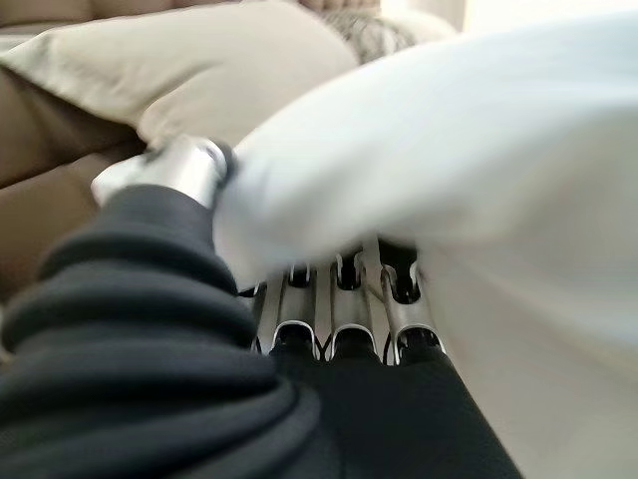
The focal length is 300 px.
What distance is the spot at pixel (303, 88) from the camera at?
553 mm
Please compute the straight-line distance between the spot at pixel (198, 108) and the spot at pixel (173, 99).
43 mm
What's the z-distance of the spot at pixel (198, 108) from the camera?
444 mm
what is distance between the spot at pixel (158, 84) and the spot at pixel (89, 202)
231 mm
